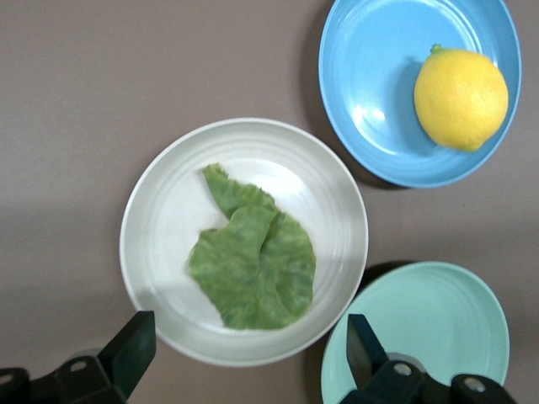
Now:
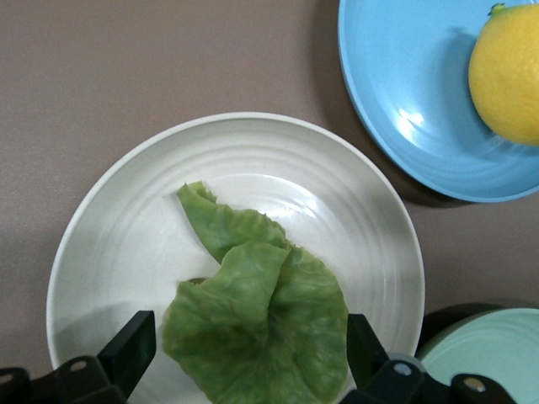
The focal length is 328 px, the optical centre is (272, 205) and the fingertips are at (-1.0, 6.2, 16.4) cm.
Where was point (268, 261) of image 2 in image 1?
[262, 219]
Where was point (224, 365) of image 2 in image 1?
[229, 287]
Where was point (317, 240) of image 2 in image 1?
[296, 207]
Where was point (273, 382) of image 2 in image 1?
[261, 301]
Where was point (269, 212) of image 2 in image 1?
[264, 186]
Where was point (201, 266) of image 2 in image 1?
[216, 220]
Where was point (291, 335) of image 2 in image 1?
[275, 271]
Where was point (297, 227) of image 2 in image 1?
[283, 197]
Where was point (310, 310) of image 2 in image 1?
[289, 255]
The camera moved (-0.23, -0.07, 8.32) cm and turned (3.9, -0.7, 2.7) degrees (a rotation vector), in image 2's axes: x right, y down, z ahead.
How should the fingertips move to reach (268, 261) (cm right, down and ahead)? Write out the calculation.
In image 1: (262, 219)
Lens distortion: small
Corrected for the turn = (262, 219) rotated by (-3.9, 0.7, -2.7) degrees = (267, 242)
Disparity in y = 242 - 261 = -19 px
Pixels from centre = 242 - 205 = 37 px
Depth = (focal length × move down - pixels from centre × move ahead) / disparity = (328 × (-0.07) - 37 × 8.32) / (-19) = (-22.96 - 307.84) / (-19) = -330.8 / (-19) = 17.4 cm
Right of the camera = (x - centre x) × depth / focal length = (268 - 272) × 17.4 / 328 = -0.2 cm
Down from the camera = (y - centre y) × depth / focal length = (261 - 205) × 17.4 / 328 = 3.0 cm
Offset = (right, down, depth) - fingertips = (-0.2, 3.0, 17.4) - (-1.0, 6.2, 16.4) = (0.8, -3.2, 1.0) cm
Between the fingers? no
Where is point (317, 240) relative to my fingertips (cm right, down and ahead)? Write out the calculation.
In image 1: (296, 207)
Lens distortion: small
Corrected for the turn = (296, 207) rotated by (-3.9, 0.7, -2.7) degrees = (301, 228)
Disparity in x = 301 - 317 = -16 px
Pixels from centre = 301 - 272 = 29 px
Depth = (focal length × move right - pixels from centre × move ahead) / disparity = (328 × (-0.23) - 29 × 8.32) / (-16) = (-75.44 - 241.28) / (-16) = -316.72 / (-16) = 19.8 cm
Right of the camera = (x - centre x) × depth / focal length = (317 - 272) × 19.8 / 328 = 2.7 cm
Down from the camera = (y - centre y) × depth / focal length = (240 - 205) × 19.8 / 328 = 2.1 cm
Offset = (right, down, depth) - fingertips = (2.7, 2.1, 19.8) - (-1.0, 6.2, 16.4) = (3.7, -4.1, 3.4) cm
Between the fingers? no
